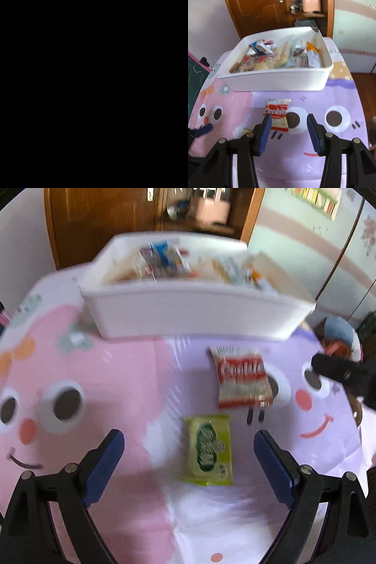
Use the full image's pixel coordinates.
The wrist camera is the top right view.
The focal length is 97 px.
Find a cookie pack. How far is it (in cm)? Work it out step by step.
Location: (276, 115)
Edges: (275, 130), (278, 99)
Apparent span = sqrt((278 - 275)^2 + (130 - 99)^2) = 31 px
Physical span ≈ 7.3 cm
Depth = focal length * physical span / apparent span = 97 * 7.3 / 31 = 22.8 cm
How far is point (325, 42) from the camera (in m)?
0.387
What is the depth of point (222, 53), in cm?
99.1
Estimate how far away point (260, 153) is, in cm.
6.3
